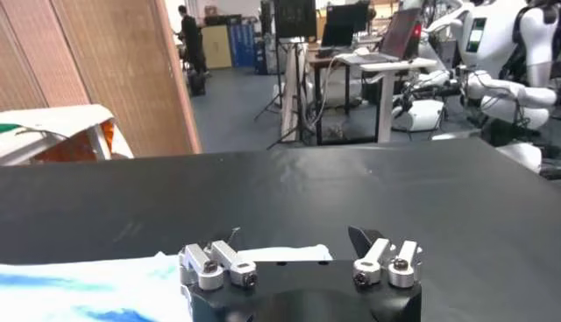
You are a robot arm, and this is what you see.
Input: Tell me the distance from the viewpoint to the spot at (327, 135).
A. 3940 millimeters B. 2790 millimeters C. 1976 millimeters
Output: B
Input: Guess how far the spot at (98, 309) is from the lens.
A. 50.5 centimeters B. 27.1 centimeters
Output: B
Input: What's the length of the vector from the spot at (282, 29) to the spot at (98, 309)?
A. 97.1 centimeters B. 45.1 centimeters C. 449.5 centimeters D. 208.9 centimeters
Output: D
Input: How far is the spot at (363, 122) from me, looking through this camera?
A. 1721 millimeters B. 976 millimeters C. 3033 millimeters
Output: C
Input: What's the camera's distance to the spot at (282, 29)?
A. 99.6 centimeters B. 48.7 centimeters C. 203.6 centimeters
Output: C
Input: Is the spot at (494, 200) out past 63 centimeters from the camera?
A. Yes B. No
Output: B
